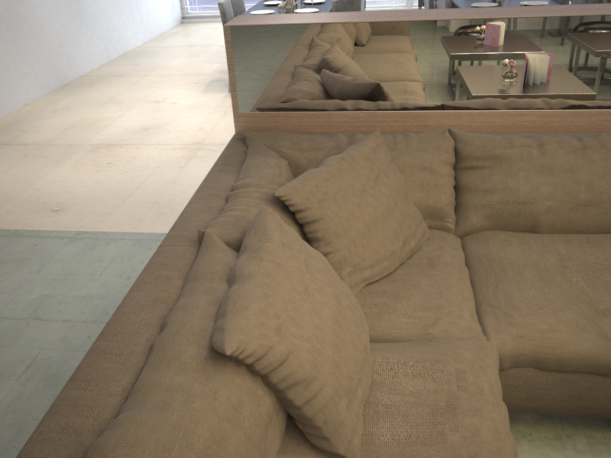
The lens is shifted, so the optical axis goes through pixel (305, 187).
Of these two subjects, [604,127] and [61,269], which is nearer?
[604,127]

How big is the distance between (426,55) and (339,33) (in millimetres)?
311

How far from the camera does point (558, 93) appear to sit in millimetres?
1829

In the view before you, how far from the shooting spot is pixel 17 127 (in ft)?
13.5

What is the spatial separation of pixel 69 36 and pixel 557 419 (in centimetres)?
539

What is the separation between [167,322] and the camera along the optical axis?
3.34 ft

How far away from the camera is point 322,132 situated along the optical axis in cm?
194

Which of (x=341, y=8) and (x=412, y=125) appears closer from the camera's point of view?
(x=412, y=125)

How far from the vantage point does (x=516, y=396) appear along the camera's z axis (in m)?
1.35

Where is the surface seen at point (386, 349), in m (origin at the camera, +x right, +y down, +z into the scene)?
(0.19, 0.39, 1.26)

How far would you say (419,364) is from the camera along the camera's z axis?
121cm

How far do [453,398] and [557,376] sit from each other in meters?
0.36

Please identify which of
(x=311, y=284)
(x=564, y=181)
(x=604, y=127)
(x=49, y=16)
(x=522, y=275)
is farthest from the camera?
(x=49, y=16)

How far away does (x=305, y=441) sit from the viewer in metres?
1.05

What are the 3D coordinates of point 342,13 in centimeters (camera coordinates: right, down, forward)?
(14, -65, 197)

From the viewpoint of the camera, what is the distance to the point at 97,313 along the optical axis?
205 cm

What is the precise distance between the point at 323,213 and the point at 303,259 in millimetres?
281

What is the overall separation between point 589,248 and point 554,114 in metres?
0.52

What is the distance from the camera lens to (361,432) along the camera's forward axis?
103 cm

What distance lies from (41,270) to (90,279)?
26cm

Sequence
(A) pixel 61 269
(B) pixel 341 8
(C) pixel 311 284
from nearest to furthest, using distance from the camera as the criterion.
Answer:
(C) pixel 311 284 < (A) pixel 61 269 < (B) pixel 341 8

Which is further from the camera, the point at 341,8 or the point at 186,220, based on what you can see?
the point at 341,8

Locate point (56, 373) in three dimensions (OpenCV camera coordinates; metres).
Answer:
(-0.84, 0.63, 1.78)
